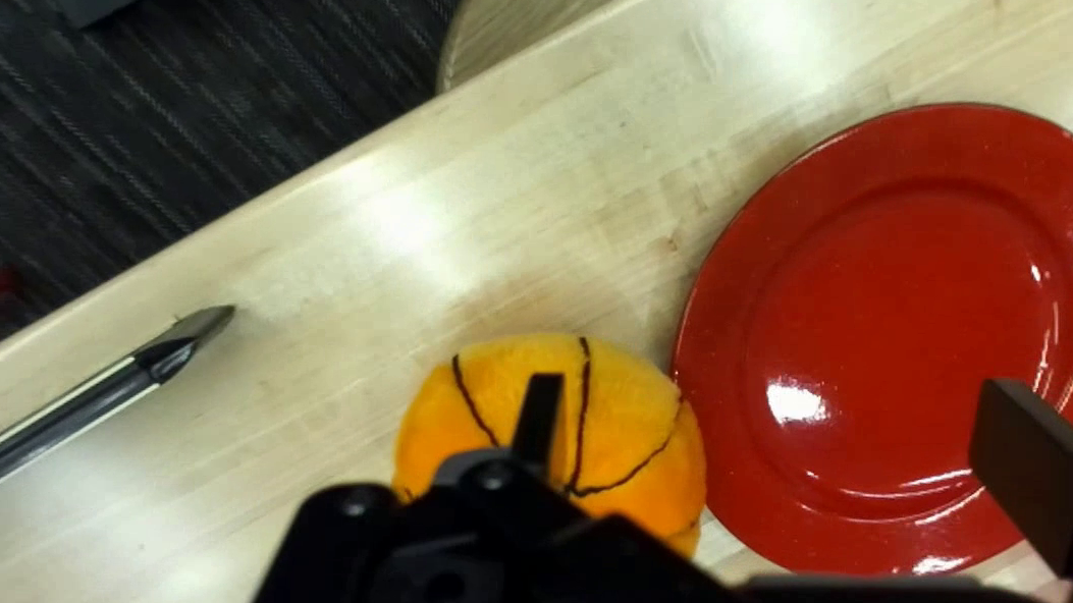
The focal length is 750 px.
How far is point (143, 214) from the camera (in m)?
1.294
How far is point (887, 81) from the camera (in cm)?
36.4
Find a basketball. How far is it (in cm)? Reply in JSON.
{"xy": [636, 412], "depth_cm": 29.8}
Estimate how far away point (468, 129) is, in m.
0.340
